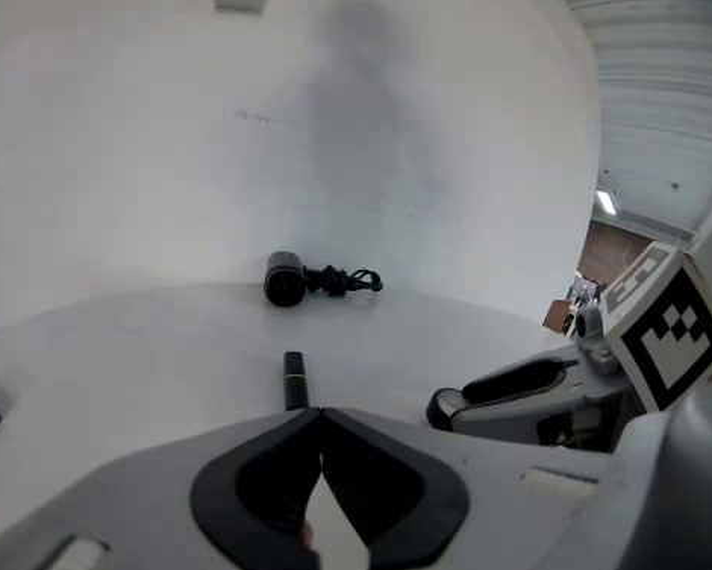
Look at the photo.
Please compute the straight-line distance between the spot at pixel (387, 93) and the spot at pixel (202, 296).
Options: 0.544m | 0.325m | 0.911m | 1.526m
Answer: 0.544m
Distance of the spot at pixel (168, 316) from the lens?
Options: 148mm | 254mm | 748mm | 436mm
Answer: 254mm
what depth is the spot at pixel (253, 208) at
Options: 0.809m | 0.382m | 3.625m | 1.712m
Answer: 0.382m
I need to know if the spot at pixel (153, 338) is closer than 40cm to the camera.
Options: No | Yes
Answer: Yes
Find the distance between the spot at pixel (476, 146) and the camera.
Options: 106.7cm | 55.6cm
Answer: 55.6cm
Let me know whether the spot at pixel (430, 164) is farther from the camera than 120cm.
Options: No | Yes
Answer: No
